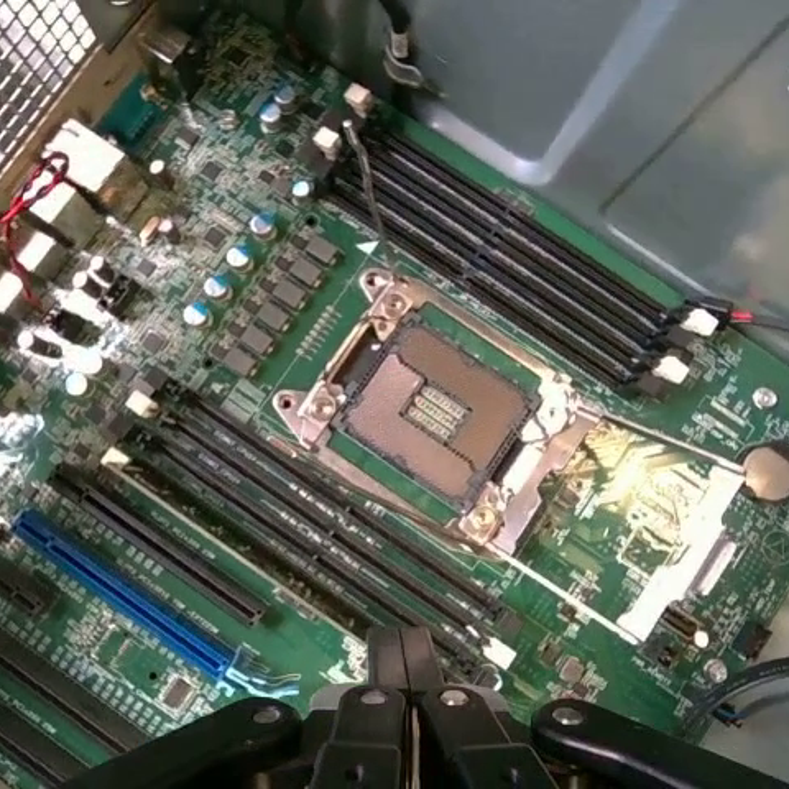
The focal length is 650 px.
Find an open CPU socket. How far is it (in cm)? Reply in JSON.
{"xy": [424, 401], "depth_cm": 23.9}
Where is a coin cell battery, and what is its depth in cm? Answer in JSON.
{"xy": [770, 474], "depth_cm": 23.3}
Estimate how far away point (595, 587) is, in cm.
23.2
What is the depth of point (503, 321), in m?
0.243
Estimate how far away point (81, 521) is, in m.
0.234
